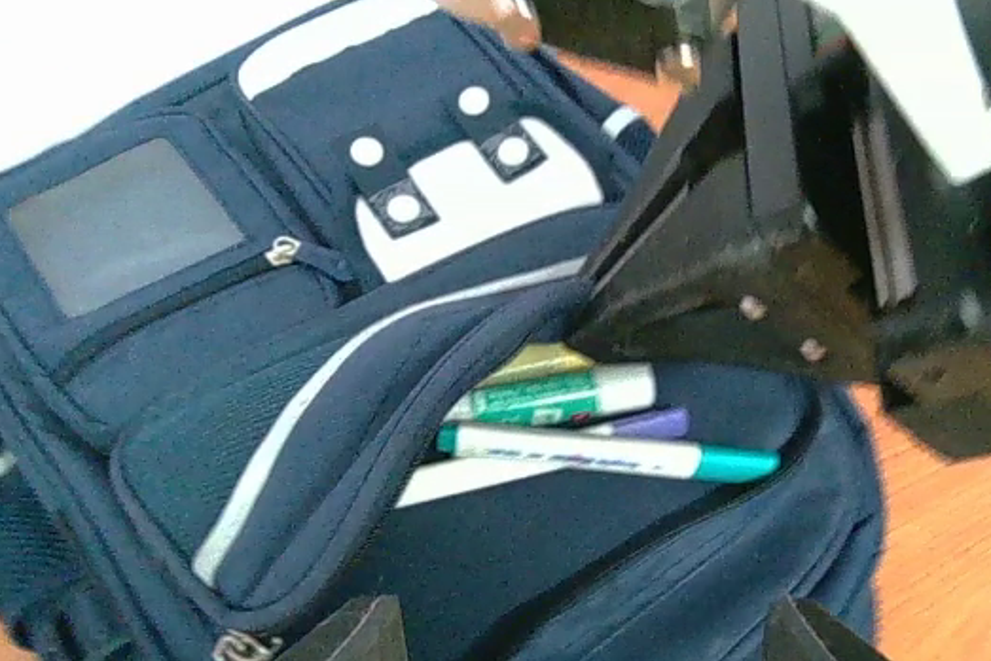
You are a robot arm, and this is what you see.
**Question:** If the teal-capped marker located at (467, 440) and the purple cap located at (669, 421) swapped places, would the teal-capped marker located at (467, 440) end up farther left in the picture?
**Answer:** No.

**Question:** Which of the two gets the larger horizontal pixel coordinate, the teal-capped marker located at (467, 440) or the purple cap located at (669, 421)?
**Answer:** The purple cap.

